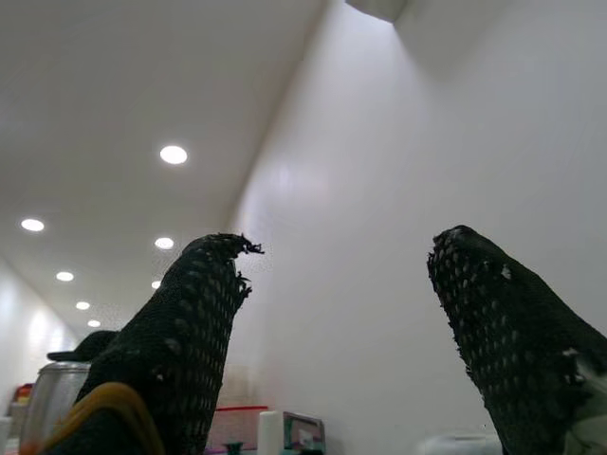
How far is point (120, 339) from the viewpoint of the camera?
0.202ft

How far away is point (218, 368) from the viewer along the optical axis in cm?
7.7

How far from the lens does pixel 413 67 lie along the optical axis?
809 mm

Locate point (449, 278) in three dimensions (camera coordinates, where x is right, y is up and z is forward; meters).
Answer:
(0.034, -0.012, 0.088)

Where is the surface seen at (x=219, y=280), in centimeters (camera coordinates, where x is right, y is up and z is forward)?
(-1.8, -1.2, 7.9)

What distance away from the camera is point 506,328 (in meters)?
0.070

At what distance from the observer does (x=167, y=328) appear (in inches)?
2.48

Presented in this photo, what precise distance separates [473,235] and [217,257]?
57mm

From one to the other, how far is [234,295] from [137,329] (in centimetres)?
2.9

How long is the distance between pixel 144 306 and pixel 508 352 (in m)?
0.066

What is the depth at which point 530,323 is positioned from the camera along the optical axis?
6.5cm

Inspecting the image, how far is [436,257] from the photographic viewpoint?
0.097 m

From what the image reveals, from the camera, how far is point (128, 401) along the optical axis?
5.8 cm

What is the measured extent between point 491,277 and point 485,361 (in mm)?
17

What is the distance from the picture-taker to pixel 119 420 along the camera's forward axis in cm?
5.7

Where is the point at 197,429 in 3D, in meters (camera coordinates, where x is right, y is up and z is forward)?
(-0.019, -0.036, 0.067)

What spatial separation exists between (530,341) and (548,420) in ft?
0.039
